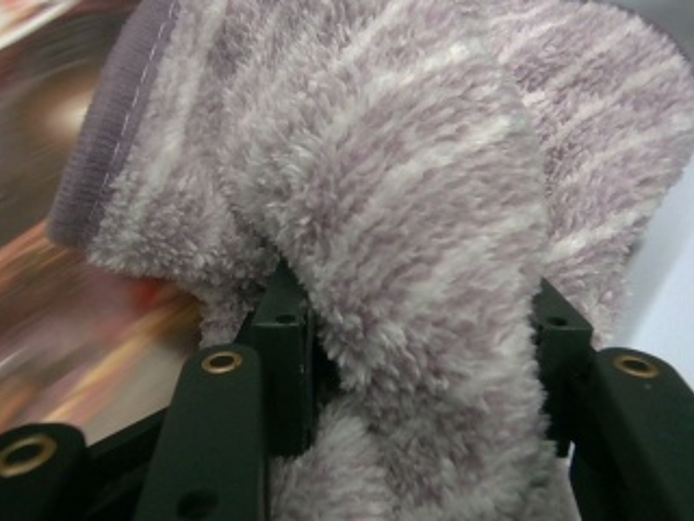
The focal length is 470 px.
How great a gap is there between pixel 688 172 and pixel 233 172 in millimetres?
161

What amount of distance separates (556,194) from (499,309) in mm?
37

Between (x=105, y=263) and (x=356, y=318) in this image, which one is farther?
(x=105, y=263)

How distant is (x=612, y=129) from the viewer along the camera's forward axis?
0.302 ft

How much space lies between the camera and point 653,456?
51mm

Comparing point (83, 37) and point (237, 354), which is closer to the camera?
point (237, 354)

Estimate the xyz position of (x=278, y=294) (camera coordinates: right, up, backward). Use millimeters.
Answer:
(-12, -6, -80)

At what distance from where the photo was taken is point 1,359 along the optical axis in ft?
0.364

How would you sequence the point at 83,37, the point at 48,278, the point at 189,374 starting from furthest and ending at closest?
the point at 83,37 > the point at 48,278 > the point at 189,374

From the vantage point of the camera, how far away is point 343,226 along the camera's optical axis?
0.071m

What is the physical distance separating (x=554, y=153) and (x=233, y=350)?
7.0cm

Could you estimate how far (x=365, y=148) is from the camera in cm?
7.2

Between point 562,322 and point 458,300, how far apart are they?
0.021m

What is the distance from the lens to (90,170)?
0.283ft

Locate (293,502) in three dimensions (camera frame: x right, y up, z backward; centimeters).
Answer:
(-0.8, -3.7, -7.2)

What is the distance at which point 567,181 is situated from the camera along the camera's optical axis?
9.0cm

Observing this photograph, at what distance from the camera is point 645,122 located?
0.092 m

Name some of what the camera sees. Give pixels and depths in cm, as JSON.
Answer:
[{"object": "striped fleece cloth", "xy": [404, 196], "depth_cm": 6.9}]
